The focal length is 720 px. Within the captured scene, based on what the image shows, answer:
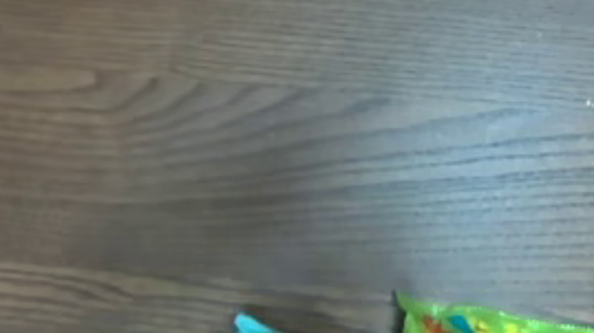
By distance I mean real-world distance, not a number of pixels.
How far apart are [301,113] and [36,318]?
205 millimetres

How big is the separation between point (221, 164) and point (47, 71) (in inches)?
5.08

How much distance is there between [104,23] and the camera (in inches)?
18.41

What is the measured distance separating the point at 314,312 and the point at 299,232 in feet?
0.159

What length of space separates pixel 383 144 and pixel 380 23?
0.078 meters

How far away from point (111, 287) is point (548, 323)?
266mm

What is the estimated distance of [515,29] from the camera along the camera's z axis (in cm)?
44.4

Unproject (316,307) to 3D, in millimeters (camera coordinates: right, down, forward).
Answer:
(13, 84, 447)

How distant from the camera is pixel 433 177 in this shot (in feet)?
1.456

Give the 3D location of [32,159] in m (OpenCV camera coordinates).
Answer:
(-0.166, -0.005, 0.467)

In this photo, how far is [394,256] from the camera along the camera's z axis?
0.444 m

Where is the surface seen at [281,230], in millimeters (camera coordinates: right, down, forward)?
(-9, 38, 451)

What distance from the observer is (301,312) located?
17.62 inches

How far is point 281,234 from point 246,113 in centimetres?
7.9

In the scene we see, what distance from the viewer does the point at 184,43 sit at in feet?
1.517

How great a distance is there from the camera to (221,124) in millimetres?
457

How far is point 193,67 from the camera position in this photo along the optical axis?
0.461 meters

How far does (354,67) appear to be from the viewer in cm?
45.2
